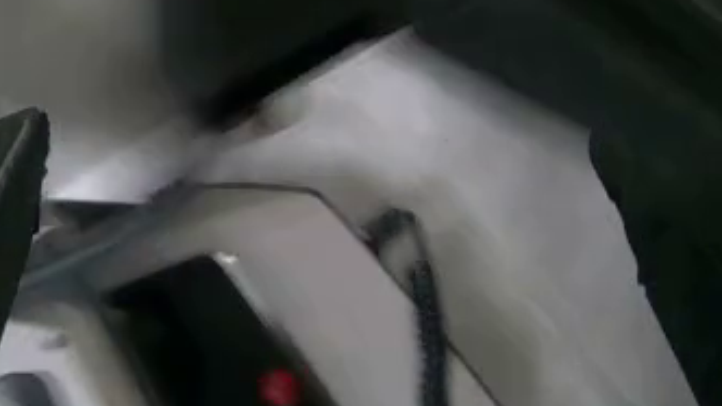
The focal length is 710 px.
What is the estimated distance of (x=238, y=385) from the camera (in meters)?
0.69

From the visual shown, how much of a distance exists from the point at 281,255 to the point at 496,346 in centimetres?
24.3

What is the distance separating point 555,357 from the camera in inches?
29.96

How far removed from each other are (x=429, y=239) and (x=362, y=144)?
0.15m

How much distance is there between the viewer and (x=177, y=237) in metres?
0.76

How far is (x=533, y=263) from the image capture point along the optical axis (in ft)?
2.63

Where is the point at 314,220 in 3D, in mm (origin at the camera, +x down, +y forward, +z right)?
(17, 745, -49)

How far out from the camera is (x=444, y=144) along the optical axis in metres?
0.87

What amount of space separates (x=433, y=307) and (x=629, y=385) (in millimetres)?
205

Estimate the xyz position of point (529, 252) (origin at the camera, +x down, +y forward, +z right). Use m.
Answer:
(0.052, 0.806, 0.180)

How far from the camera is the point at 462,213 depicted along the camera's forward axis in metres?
0.84

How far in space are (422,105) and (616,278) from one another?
0.976 feet

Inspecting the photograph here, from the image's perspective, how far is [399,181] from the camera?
871mm

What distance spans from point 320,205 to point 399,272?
0.11 metres

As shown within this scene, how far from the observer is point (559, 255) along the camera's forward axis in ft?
2.62

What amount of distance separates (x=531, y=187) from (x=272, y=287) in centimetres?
31.7

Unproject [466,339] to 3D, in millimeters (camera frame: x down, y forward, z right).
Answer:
(143, 784, 109)

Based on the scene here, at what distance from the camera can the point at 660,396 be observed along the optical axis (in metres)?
0.73
